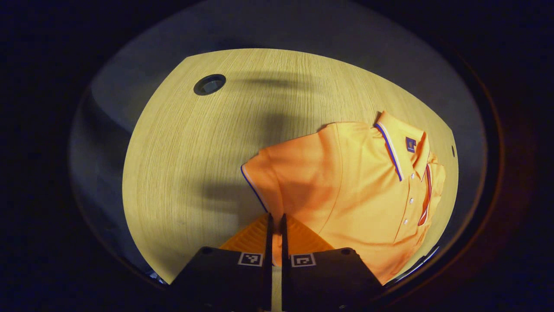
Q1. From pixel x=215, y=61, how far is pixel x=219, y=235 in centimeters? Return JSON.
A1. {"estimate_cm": 35.0}

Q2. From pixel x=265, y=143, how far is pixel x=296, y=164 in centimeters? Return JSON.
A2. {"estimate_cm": 4.7}

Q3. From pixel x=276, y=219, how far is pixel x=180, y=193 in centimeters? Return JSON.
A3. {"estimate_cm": 12.9}

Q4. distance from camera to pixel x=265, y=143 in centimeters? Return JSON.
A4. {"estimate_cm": 16.6}

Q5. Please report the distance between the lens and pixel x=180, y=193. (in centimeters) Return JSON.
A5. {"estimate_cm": 14.5}

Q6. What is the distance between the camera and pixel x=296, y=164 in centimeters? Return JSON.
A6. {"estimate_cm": 15.8}

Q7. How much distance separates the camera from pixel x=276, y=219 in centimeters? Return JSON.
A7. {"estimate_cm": 13.6}

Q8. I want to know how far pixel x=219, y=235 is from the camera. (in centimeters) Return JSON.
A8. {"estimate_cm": 13.5}

